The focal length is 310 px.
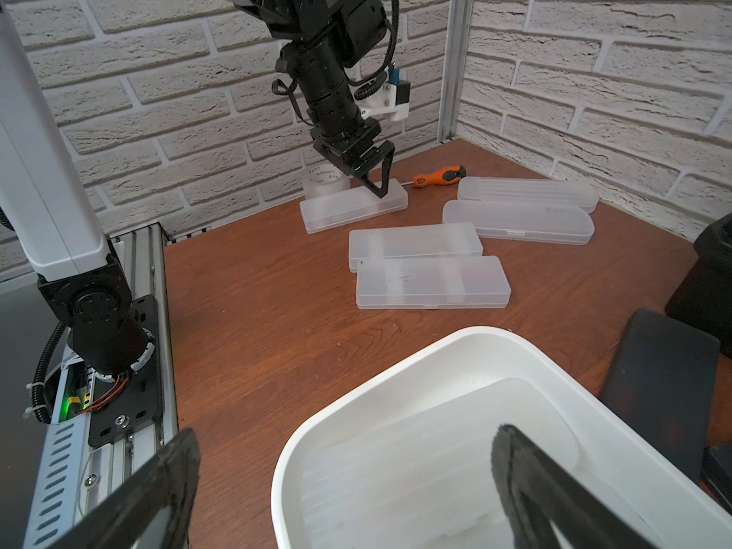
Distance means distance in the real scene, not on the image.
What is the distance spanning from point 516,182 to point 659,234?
21.8 centimetres

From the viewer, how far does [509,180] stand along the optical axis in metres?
0.600

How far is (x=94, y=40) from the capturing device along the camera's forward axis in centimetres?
42.4

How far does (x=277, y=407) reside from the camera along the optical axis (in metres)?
0.331

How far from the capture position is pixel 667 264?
45.0 cm

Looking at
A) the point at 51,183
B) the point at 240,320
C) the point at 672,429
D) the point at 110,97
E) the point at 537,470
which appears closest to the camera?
the point at 537,470

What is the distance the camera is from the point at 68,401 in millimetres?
338

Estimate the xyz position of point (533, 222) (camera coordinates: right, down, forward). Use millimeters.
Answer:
(266, -79, 508)

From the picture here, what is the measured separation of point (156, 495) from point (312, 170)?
0.621m

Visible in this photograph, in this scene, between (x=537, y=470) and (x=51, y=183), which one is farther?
(x=51, y=183)

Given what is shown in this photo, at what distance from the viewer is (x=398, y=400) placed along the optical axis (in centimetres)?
29.3

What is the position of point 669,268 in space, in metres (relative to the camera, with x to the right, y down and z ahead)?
(0.412, -0.008, 0.445)

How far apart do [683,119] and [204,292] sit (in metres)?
0.743

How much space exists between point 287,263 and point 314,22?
11.87 inches

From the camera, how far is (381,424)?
29.0 cm

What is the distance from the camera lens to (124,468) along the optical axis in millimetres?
293

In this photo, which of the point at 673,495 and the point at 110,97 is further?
the point at 110,97

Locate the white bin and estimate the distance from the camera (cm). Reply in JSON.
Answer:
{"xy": [424, 367], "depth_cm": 29.2}
